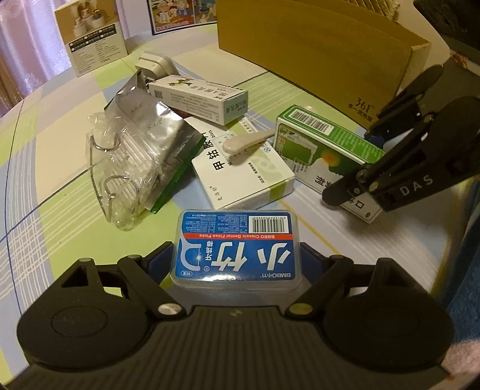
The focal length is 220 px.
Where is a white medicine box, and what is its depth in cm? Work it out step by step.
Pixel: (240, 168)
Edge pixels: (197, 175), (268, 142)
Apparent size = √((268 − 197)² + (175 − 142)²) = 78 px
Actual size ≈ 7.0 cm
Distance = focal length × actual size ÷ apparent size = 220 × 7.0 ÷ 78 = 19.7 cm
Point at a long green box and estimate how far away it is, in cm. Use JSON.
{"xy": [317, 140], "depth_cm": 16.5}
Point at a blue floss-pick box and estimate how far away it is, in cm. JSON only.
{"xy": [235, 242], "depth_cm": 13.5}
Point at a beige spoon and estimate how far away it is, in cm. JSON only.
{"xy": [245, 144], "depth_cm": 18.4}
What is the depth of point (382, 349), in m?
0.04
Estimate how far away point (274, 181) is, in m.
0.18
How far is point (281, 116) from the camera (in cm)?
17.6
